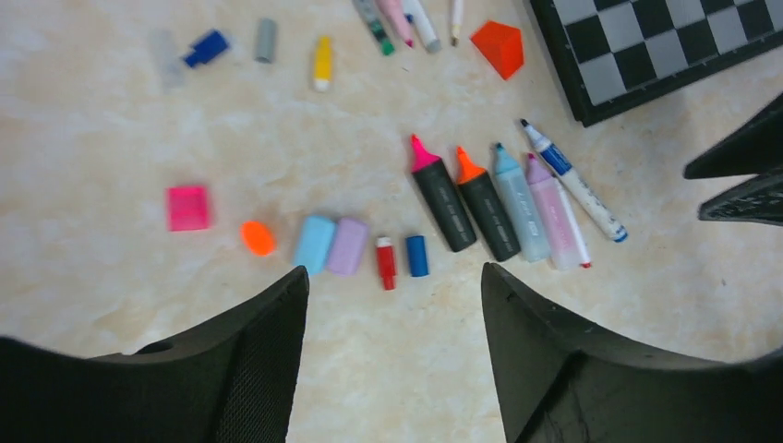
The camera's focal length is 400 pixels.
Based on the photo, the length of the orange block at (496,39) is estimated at 1.9 inches.
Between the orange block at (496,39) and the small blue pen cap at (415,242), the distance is 7.0 inches.
